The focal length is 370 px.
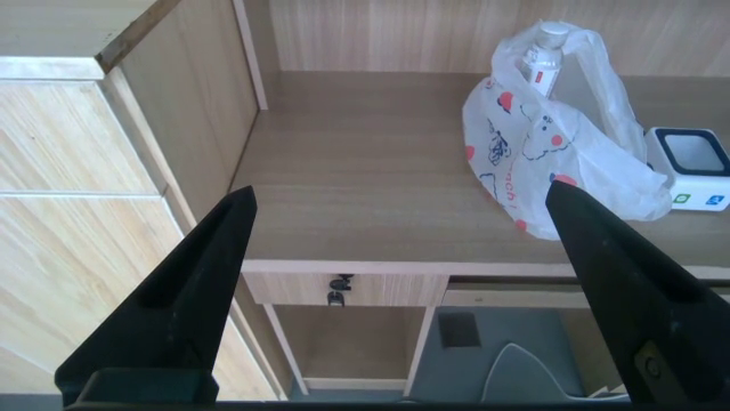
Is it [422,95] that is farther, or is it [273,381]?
[273,381]

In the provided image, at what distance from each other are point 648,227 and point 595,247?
1.711 feet

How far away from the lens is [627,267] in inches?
3.57

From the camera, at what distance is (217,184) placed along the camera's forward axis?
49.9cm

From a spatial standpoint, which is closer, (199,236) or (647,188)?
(199,236)

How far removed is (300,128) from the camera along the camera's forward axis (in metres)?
0.621

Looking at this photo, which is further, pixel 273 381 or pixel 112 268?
pixel 273 381

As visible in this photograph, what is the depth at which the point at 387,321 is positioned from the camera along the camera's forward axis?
3.205 feet

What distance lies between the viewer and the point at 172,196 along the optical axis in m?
0.402

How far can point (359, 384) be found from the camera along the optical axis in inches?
36.35

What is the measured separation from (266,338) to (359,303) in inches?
10.47

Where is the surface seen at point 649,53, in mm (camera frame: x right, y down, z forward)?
(532, -304, 689)

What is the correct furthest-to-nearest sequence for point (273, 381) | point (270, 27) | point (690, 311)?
1. point (273, 381)
2. point (270, 27)
3. point (690, 311)

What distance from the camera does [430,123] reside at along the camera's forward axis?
0.634m

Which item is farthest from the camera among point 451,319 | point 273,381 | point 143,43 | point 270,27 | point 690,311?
point 451,319

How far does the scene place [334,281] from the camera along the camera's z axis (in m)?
0.494

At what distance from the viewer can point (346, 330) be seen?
3.158 feet

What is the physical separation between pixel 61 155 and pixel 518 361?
1.109m

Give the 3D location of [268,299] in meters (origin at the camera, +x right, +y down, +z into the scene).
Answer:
(-0.140, 0.124, 0.559)

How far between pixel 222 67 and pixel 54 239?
0.292 m

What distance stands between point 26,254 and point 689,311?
61.8 centimetres

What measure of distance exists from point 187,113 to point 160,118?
5.6cm

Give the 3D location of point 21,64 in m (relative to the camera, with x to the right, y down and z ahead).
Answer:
(-0.255, -0.114, 0.280)
